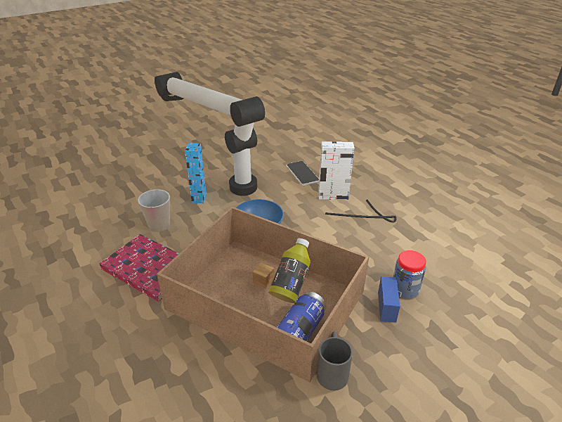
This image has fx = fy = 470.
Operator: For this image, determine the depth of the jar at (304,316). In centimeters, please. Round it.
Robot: 104 centimeters
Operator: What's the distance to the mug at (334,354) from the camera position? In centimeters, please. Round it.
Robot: 101 centimeters
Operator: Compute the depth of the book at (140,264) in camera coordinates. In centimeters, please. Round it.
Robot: 124 centimeters
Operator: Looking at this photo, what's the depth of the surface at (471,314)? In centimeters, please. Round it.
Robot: 114 centimeters
